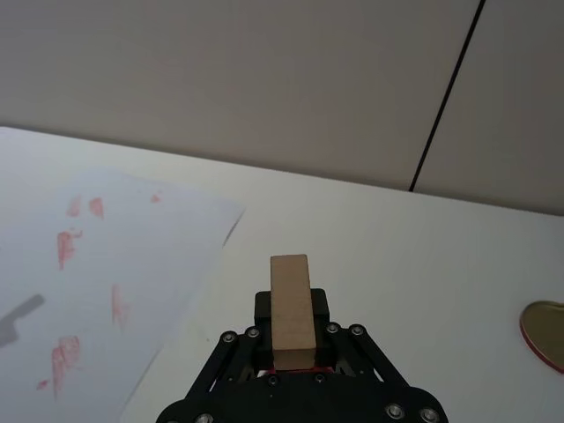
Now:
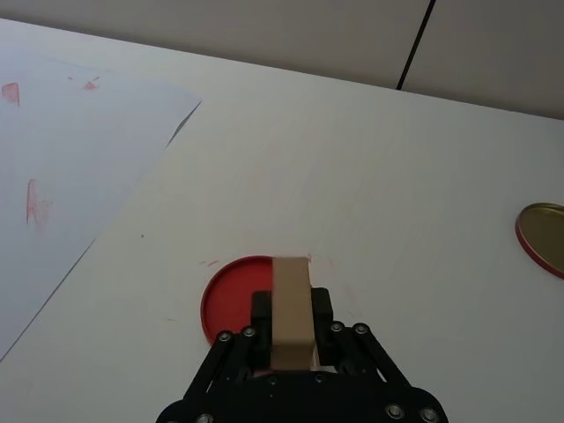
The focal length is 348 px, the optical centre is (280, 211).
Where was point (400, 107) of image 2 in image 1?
[413, 209]
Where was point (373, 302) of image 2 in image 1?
hidden
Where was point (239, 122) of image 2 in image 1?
[276, 227]
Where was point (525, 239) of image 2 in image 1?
[528, 336]
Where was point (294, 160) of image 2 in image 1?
[324, 262]
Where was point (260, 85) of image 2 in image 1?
[292, 192]
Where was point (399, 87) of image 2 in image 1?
[412, 189]
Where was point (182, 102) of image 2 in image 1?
[229, 211]
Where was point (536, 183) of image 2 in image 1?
[537, 280]
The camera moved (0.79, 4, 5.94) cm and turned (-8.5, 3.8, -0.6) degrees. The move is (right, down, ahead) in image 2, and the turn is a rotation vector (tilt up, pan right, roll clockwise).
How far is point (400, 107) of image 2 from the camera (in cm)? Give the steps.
Same point in image 1: (413, 209)
Lens distortion: small
Without the rotation = (413, 209) rotated by (8.5, -3.8, 0.6) degrees = (389, 159)
Parallax in y = 159 - 107 = 52 px
Pixels from centre = 159 - 211 = -52 px
Depth = (focal length * move down - pixels from centre * move ahead) / parallax = (348 * 4 - (-52) * 5.94) / 52 = (1392 - (-308.88)) / 52 = 1700.88 / 52 = 32.7 cm
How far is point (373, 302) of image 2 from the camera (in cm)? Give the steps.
Same point in image 1: hidden, so can't triangulate
Depth ~ 20.8 cm
